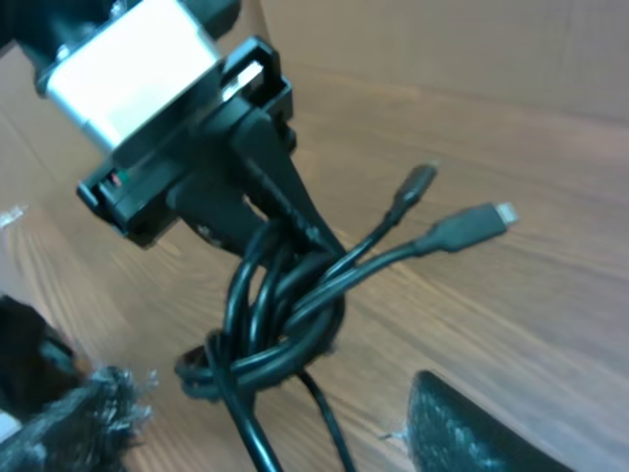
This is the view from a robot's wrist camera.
* **distance camera to the spot at pixel (502, 414):** 38.0 cm
* **farther of the spot at pixel (429, 116) and the spot at pixel (117, 180):** the spot at pixel (429, 116)
* **the spot at pixel (358, 310) distance from lens:** 48.9 cm
* **estimated depth of the spot at pixel (25, 130):** 80.5 cm
* **distance the spot at pixel (358, 310) to the spot at pixel (274, 243):** 34.3 cm
* **the spot at pixel (274, 243) depth estimate:** 16.1 cm
* **depth of the spot at pixel (244, 209):** 16.5 cm
* **the spot at pixel (244, 209) to the spot at pixel (502, 414) straight line:** 33.0 cm
